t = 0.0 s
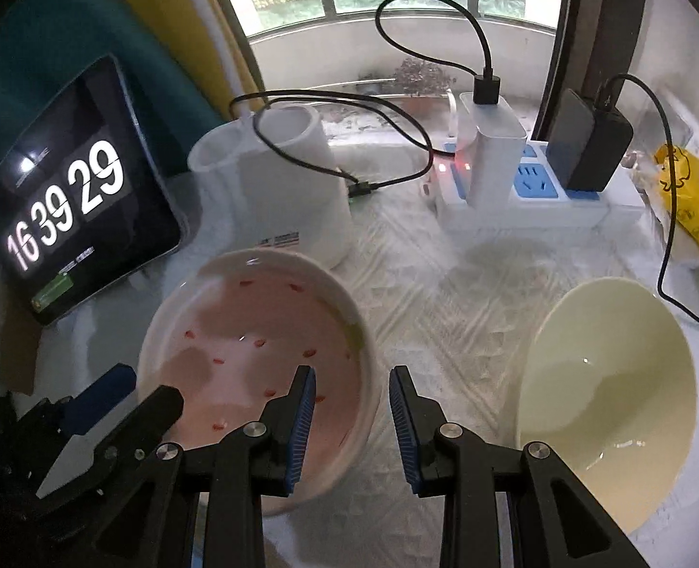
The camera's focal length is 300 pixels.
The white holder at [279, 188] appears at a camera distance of 176 mm.
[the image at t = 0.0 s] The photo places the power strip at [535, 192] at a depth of 167 mm.
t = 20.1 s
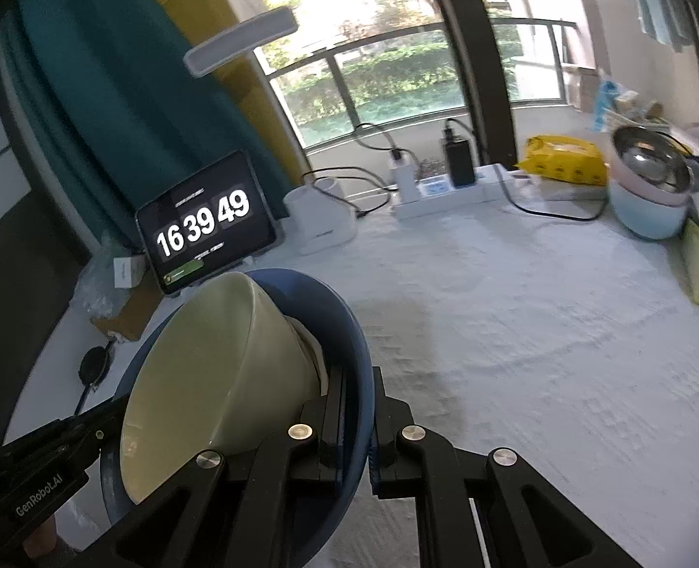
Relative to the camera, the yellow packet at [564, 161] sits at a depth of 307 mm.
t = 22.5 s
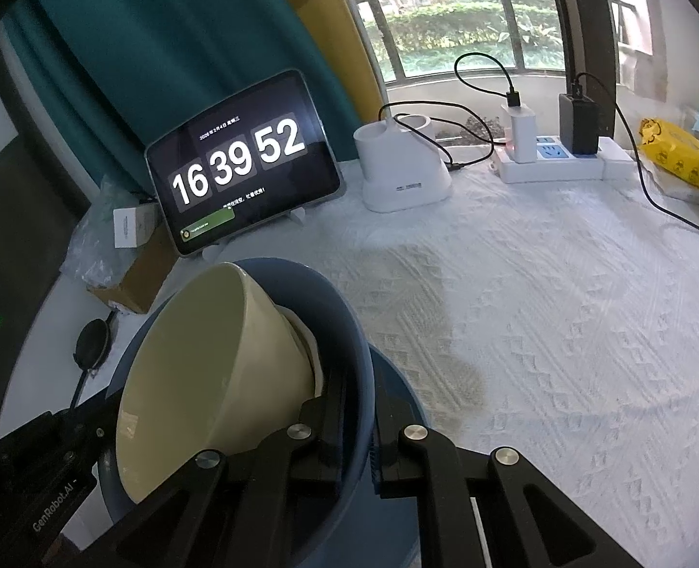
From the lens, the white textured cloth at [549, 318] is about 182 mm away.
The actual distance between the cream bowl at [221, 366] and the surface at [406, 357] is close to 125 mm.
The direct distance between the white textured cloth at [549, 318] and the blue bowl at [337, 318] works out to 164 mm.
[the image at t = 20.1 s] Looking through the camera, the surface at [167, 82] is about 328 mm away.
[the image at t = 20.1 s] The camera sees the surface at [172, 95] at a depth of 350 mm.
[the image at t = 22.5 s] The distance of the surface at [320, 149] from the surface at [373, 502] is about 348 mm.
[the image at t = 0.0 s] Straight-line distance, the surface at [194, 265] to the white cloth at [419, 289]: 169 mm.
